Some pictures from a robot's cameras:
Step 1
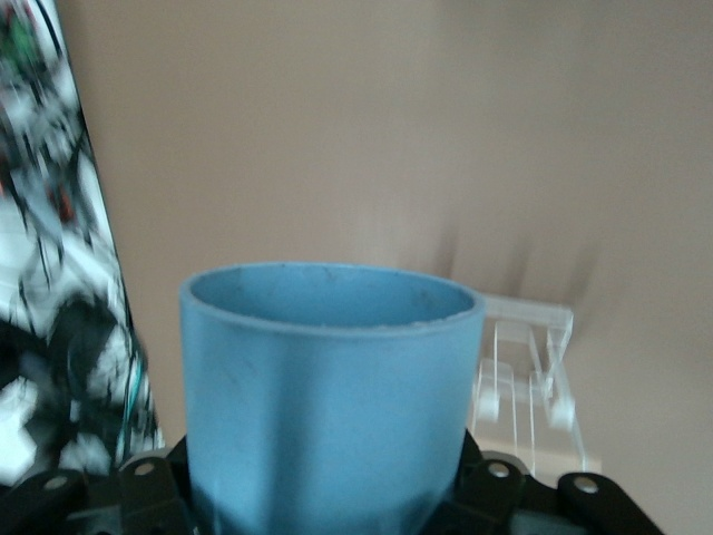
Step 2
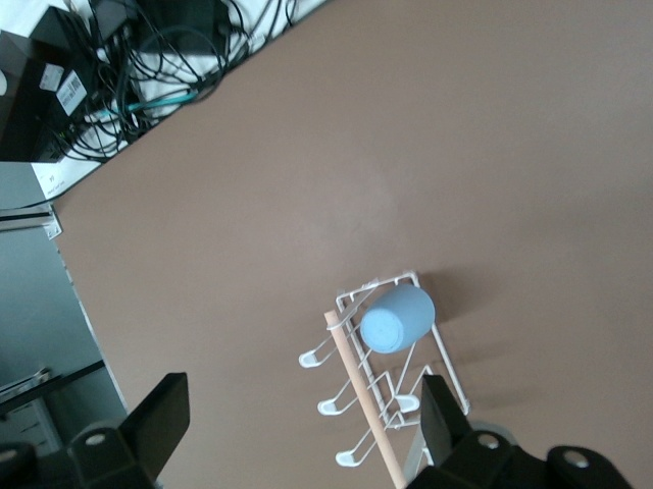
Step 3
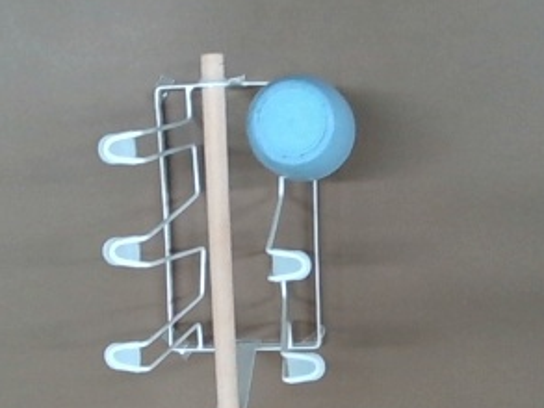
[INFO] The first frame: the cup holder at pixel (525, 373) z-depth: 0.593 metres.
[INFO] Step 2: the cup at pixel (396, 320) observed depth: 0.443 metres.
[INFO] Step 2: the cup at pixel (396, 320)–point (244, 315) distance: 0.370 metres.
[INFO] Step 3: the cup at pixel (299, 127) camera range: 0.448 metres.
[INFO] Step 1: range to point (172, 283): 0.639 metres.
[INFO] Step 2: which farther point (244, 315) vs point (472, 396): Point (244, 315).
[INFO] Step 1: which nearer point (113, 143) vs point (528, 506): Point (528, 506).
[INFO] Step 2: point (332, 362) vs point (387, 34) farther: Point (332, 362).
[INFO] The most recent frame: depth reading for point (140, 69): 0.608 metres.
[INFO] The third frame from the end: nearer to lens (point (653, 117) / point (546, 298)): Point (653, 117).
